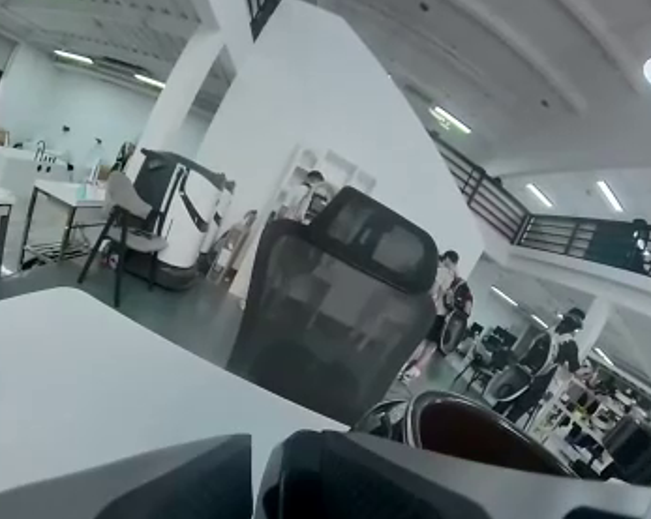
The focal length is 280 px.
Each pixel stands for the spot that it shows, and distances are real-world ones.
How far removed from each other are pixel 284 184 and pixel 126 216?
202.8cm

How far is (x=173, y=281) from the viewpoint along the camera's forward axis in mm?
2145

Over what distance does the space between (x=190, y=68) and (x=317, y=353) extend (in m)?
2.936

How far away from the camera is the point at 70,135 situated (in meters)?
4.565

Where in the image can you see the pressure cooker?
(484, 430)

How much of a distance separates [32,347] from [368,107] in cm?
389.7

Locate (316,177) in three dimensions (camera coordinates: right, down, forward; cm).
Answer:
(-9.8, -96.5, 329.2)

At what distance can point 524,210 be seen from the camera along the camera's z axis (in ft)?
18.379

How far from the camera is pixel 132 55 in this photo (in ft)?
12.911

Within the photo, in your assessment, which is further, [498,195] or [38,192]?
[498,195]

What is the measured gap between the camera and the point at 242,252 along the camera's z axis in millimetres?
3067

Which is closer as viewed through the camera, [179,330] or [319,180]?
[179,330]

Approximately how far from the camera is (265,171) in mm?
3334

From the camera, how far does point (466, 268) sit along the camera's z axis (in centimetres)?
396.1

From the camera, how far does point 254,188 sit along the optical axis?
131.17 inches

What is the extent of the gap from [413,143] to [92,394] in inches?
157.02

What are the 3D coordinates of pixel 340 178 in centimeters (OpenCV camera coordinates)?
(19.2, -98.3, 345.9)

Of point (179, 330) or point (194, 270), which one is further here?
point (194, 270)
